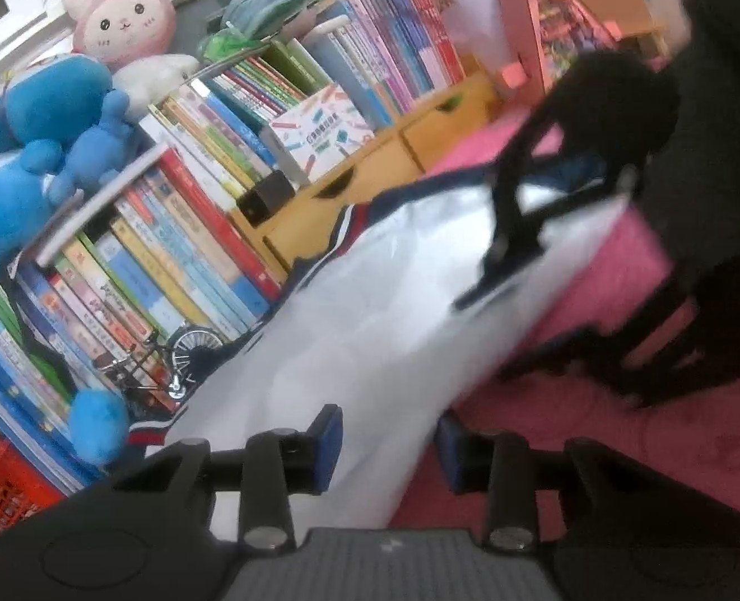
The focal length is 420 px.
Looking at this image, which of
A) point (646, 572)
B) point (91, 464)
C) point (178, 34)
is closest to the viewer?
point (646, 572)

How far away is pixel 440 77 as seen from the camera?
2.035 feet

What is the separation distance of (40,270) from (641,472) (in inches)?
19.72

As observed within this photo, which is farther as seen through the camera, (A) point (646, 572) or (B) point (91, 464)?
(B) point (91, 464)

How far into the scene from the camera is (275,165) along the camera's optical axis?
52.6cm

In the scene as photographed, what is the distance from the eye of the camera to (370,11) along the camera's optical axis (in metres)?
0.541

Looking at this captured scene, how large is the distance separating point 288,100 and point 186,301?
0.303 metres

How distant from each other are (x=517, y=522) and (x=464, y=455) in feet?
0.131

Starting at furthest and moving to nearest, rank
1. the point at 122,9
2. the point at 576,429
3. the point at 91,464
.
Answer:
the point at 122,9, the point at 91,464, the point at 576,429

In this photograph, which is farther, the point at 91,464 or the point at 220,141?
the point at 220,141

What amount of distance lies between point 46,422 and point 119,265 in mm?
192

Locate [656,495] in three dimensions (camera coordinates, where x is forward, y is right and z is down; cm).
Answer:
(5.7, 5.2, 3.6)

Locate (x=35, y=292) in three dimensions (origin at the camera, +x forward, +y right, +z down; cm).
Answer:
(34.1, -35.7, -1.3)

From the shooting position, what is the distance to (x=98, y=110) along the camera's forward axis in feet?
1.238

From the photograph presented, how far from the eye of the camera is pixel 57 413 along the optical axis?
1.103ft

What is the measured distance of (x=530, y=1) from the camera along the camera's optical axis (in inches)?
16.89

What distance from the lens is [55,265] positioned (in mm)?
360

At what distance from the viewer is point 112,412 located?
349mm

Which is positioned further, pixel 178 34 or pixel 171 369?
pixel 178 34

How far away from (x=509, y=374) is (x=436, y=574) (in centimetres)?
15.7

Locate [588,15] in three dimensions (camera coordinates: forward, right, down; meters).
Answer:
(0.431, 0.301, -0.410)

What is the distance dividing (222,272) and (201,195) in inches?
3.78

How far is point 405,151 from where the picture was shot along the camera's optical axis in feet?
1.789
